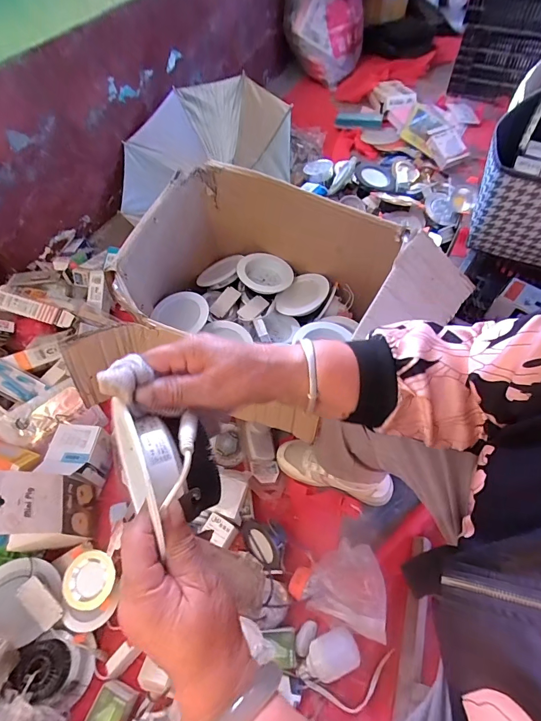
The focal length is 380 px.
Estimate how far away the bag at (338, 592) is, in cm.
65.2
